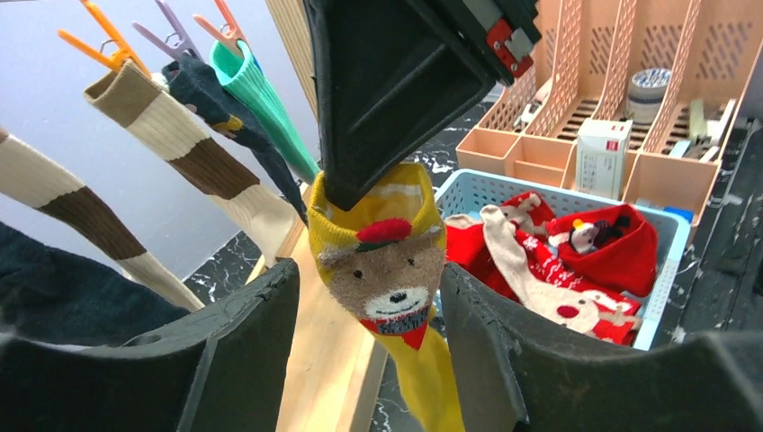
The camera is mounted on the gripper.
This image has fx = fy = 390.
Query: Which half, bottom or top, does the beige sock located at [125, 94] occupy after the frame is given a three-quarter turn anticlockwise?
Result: top
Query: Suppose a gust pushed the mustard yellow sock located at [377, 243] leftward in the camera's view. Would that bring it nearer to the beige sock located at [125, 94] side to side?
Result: yes
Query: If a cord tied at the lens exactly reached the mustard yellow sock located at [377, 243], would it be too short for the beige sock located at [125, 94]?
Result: yes
